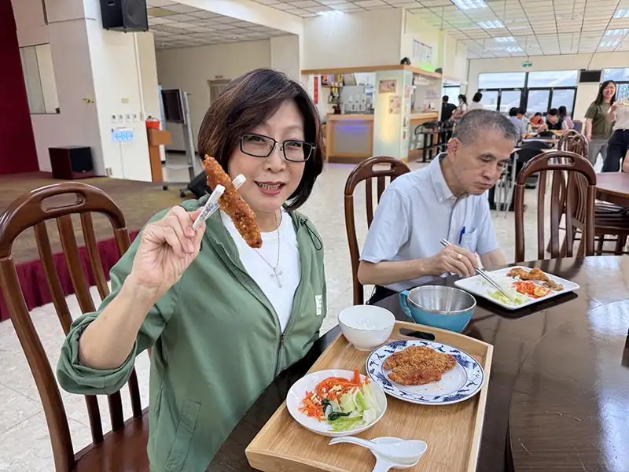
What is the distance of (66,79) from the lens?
7.08 metres

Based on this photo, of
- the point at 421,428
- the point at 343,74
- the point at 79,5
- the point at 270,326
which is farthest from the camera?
the point at 343,74

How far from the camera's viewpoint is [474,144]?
1643mm

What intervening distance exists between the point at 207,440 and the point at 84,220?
2.31ft

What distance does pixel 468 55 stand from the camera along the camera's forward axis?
17.9 m

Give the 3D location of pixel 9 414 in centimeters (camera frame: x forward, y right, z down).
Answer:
(200, -139, 82)

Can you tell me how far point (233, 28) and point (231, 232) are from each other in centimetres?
1033

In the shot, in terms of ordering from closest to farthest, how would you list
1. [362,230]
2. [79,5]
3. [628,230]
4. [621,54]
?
[628,230] < [362,230] < [79,5] < [621,54]

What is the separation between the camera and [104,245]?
3.62 metres

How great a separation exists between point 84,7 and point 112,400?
7123mm

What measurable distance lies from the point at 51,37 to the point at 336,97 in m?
7.57

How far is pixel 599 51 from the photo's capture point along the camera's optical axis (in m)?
16.2

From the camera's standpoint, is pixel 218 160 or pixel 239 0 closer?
pixel 218 160

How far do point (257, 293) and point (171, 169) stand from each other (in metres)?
10.3

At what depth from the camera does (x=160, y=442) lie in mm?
955

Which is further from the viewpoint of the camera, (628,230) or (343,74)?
(343,74)

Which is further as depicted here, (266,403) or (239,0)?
(239,0)

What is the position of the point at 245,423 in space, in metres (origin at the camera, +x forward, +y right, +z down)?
(0.78, -0.12, 0.33)

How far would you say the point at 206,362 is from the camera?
943 millimetres

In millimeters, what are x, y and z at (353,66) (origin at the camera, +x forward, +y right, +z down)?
(10844, 965, -4201)

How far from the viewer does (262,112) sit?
98cm

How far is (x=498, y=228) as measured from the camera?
17.1 feet

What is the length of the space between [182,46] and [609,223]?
12484mm
